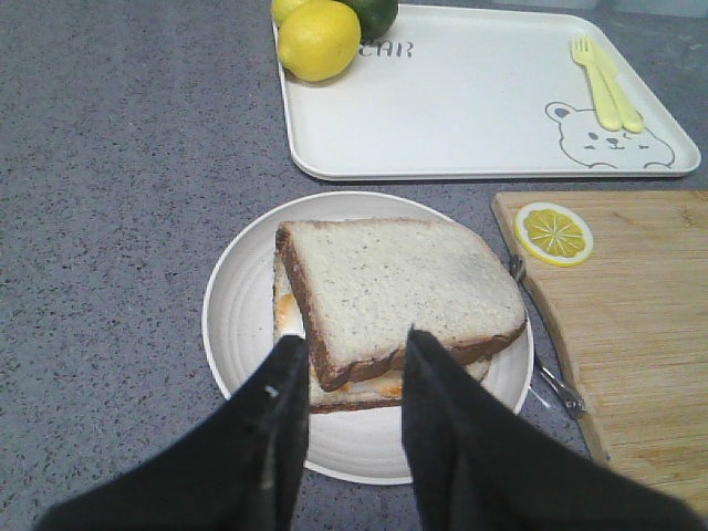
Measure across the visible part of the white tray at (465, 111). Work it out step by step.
True size ≈ 37.6 cm
Edges: (283, 94), (651, 89)
Size in pixels = √((651 − 283)² + (94 − 89)²) = 368 px
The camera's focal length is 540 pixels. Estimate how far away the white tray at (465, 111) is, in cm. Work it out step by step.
Depth = focal length × true size / size in pixels = 540 × 37.6 / 368 = 55.2 cm
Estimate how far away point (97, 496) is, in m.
0.06
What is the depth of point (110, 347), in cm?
31.6
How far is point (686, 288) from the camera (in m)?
0.39
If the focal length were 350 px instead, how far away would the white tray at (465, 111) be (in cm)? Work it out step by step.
Depth = focal length × true size / size in pixels = 350 × 37.6 / 368 = 35.8 cm
